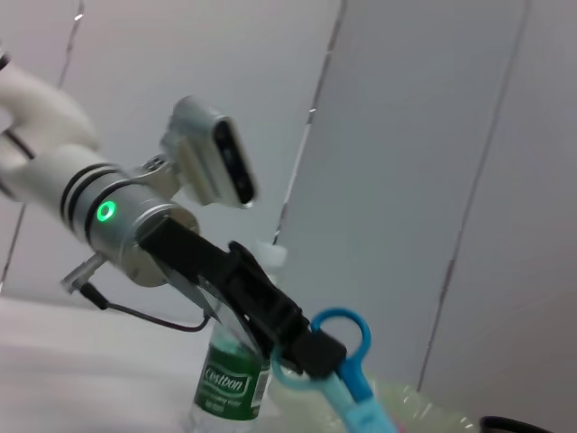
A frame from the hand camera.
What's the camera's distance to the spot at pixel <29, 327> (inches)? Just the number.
26.2
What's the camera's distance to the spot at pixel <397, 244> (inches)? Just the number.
28.5
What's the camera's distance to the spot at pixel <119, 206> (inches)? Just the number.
16.4
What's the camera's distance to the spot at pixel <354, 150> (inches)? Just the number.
33.7
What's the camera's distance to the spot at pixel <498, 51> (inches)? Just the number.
26.0
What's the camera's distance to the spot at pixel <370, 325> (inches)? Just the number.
28.7
